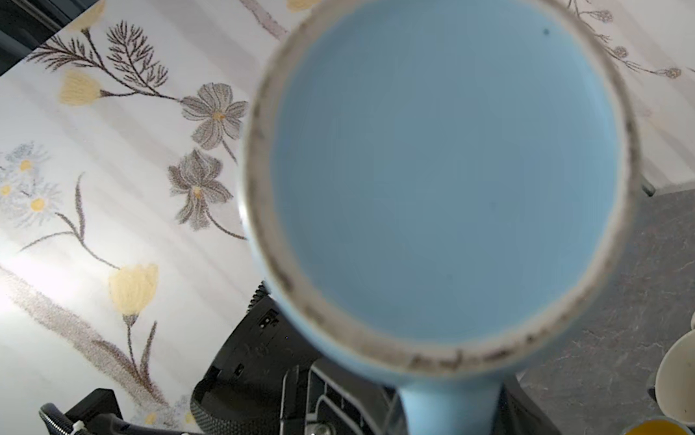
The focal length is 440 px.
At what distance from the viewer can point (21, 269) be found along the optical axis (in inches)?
31.97

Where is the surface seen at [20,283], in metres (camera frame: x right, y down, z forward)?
(-0.471, 0.082, 0.811)

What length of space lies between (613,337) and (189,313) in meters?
0.66

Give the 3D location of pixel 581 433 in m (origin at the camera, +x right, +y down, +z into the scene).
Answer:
(0.290, 0.251, 0.528)

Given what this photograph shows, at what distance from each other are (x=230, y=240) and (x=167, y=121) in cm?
21.7

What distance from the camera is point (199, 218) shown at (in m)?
0.81

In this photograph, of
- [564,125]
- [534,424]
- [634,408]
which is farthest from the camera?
[634,408]

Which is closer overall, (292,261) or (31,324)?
(292,261)

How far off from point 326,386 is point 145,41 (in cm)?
80.3

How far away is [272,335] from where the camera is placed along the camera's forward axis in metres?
0.27

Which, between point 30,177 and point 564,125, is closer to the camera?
point 564,125

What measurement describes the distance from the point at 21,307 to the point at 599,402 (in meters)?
0.84

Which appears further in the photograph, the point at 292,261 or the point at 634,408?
the point at 634,408

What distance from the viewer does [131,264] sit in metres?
0.81

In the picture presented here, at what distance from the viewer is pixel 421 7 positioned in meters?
0.06

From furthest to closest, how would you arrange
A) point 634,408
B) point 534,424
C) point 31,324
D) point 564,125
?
1. point 31,324
2. point 634,408
3. point 534,424
4. point 564,125

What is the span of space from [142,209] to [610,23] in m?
0.79

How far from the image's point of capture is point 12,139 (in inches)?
32.42

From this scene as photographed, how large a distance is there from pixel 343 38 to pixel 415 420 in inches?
2.24

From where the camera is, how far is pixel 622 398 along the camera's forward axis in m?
0.49

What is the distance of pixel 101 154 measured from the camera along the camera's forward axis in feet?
2.69

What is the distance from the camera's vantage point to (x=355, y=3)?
6.1 cm

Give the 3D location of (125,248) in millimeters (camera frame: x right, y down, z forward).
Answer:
(-338, 38, 813)
